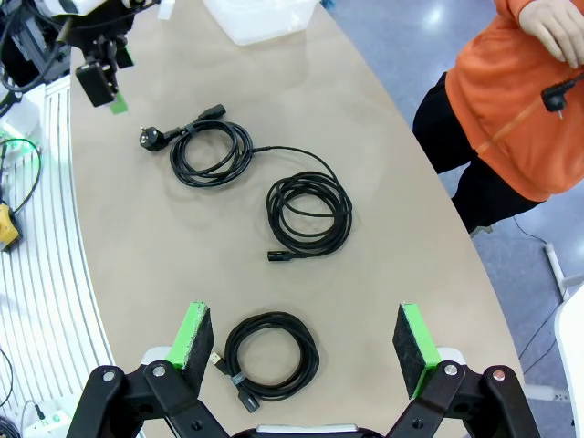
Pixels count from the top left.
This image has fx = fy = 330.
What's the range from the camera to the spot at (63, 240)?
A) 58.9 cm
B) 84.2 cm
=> A
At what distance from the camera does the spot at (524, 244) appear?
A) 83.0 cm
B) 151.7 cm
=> B
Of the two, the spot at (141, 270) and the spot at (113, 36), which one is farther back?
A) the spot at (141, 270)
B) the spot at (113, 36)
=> A
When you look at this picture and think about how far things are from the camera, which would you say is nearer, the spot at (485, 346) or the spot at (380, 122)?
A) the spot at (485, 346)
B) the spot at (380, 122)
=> A
